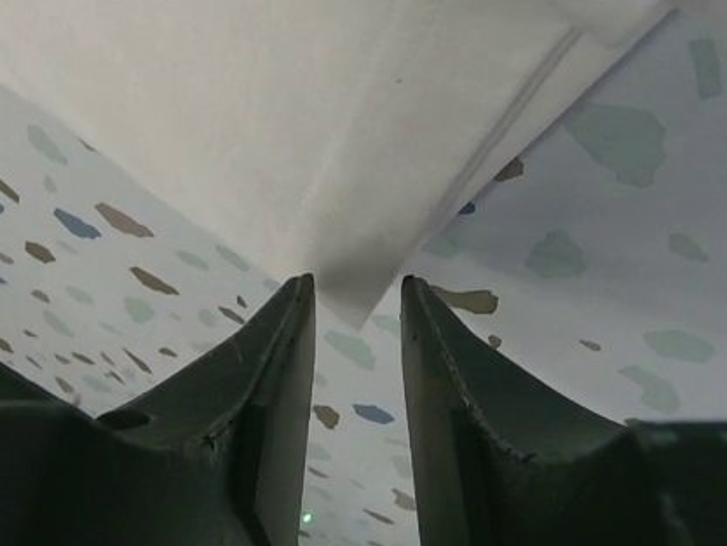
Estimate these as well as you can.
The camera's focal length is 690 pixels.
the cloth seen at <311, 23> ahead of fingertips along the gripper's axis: 2.7 centimetres.
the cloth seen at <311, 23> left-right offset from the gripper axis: Left by 0.8 centimetres.
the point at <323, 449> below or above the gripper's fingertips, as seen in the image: Below.
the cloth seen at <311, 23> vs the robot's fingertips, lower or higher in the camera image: Higher.
